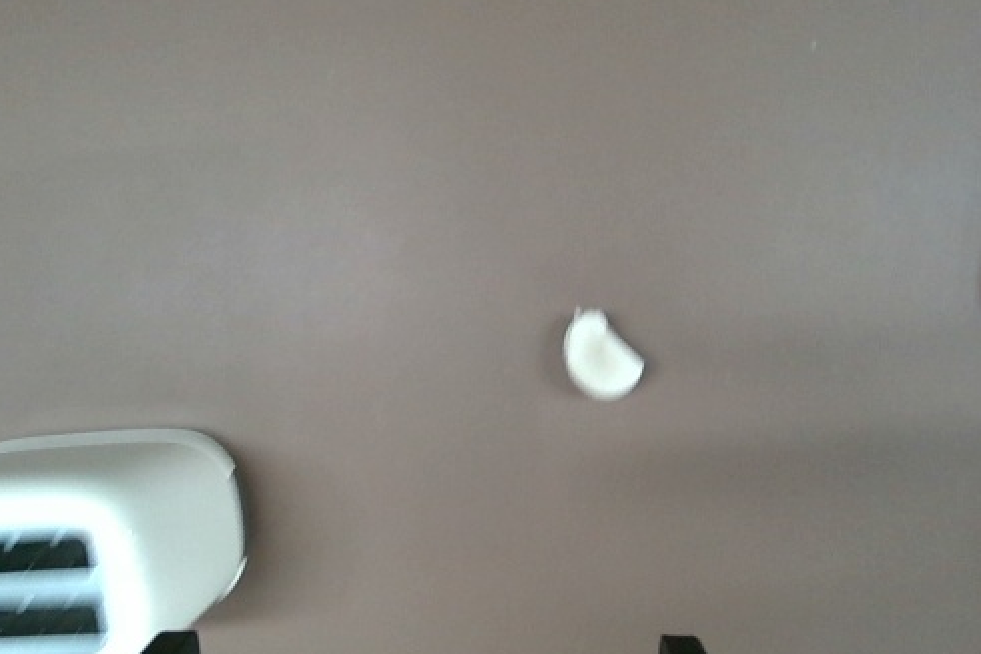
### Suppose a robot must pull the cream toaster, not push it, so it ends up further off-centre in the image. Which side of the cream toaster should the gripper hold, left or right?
left

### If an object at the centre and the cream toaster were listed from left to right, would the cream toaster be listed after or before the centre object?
before

